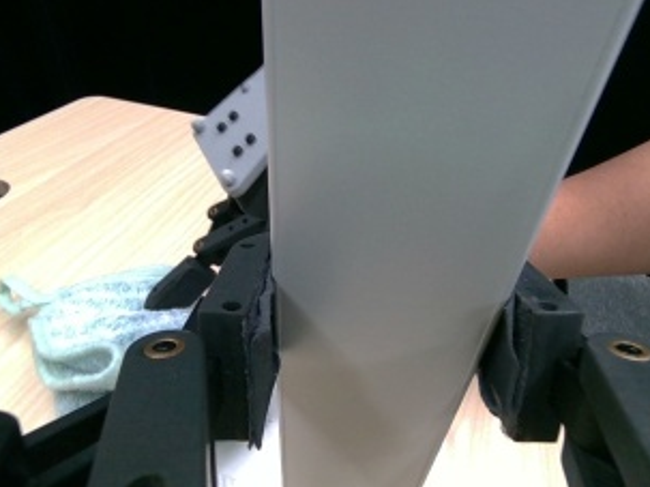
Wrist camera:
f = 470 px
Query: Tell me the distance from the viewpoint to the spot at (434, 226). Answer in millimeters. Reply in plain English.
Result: In this image, the depth of the spot at (434, 226) is roughly 74 mm.
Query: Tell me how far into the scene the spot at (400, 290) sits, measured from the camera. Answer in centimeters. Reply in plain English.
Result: The spot at (400, 290) has a depth from the camera of 8.2 cm.
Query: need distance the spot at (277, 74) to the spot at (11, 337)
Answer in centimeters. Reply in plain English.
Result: The estimated distance from the spot at (11, 337) to the spot at (277, 74) is 32.4 cm.
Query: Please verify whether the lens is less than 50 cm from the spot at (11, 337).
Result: yep
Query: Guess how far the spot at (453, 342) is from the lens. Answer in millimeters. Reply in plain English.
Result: The spot at (453, 342) sits 88 mm from the camera.
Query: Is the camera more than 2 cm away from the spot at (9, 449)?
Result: yep
